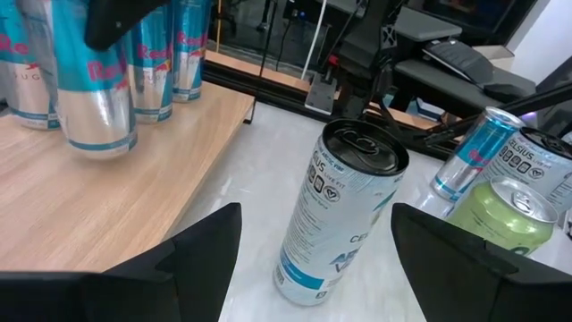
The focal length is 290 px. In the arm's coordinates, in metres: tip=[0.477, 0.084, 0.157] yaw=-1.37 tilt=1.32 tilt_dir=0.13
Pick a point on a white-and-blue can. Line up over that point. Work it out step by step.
White-and-blue can: at (189, 72)
Spot straight below the gripper: below the image
Gap right in the image ~ -0.114 m
Gap up in the image ~ 0.256 m
Image right, in the arm's axes = (cos(yaw), sin(yaw)) = (cos(-1.37), sin(-1.37)) = (0.199, -0.980)
Image up, in the arm's axes = (-sin(yaw), cos(yaw)) = (0.980, 0.199)
Move = gap right * image right + gap up * image up = -0.114 * (0.199, -0.980) + 0.256 * (0.980, 0.199) = (0.228, 0.163) m
Goal = tip + move = (0.477, 0.084) + (0.228, 0.163) = (0.705, 0.247) m
Distance to move = sqrt(0.228**2 + 0.163**2) = 0.280 m
Lined up to begin with (within 0.02 m)? 0.280 >= 0.02, so no
